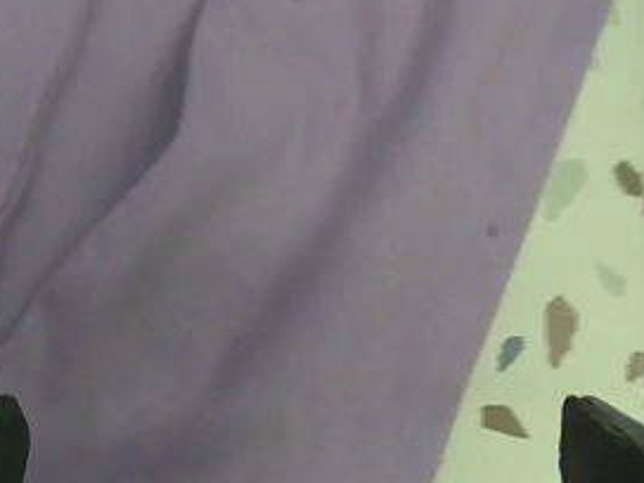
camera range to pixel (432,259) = 25 cm
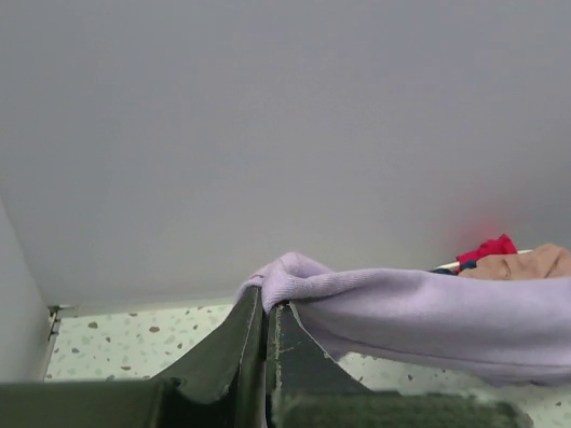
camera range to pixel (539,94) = 73 cm
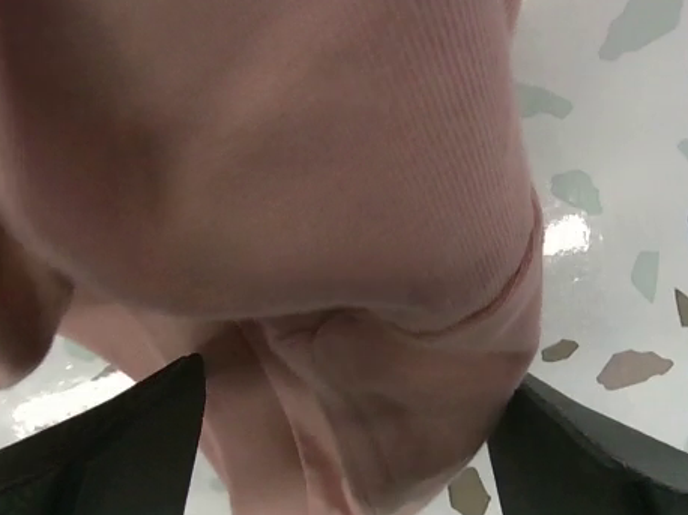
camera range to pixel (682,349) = 16 cm
